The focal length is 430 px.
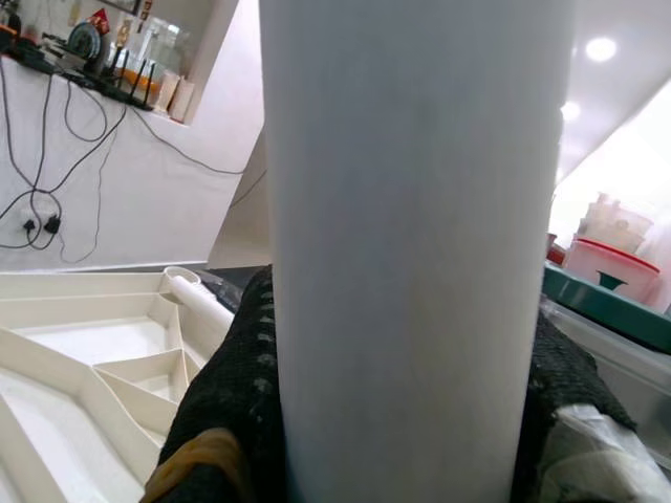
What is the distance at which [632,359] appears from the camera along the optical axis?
1.387ft

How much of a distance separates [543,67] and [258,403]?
0.191 ft

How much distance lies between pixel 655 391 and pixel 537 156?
0.485 metres

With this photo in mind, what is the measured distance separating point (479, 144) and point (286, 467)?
0.052m

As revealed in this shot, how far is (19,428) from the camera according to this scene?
26.4 centimetres

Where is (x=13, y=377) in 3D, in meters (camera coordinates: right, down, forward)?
(-0.237, 0.094, 0.305)

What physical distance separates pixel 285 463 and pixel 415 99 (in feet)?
0.175

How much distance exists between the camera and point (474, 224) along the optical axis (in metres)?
0.054

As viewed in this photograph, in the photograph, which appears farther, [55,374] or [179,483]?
[55,374]

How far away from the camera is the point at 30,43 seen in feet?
3.666

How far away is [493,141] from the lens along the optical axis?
2.04 inches

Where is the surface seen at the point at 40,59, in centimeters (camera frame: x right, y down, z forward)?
(-81.3, -51.8, 114.3)

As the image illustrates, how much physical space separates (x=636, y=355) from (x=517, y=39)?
48.5cm

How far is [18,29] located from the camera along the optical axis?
43.84 inches

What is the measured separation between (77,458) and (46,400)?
0.059 meters

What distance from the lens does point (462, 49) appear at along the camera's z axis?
0.158 feet

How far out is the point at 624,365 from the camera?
0.425m

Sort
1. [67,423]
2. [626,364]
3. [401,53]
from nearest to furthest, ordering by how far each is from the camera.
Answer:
[401,53] → [67,423] → [626,364]

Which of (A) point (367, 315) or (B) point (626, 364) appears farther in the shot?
(B) point (626, 364)

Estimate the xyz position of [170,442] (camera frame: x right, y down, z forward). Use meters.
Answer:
(-0.024, 0.028, 0.060)

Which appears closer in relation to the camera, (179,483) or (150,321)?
(179,483)

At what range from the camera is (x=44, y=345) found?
345 mm

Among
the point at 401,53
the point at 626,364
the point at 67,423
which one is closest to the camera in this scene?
the point at 401,53
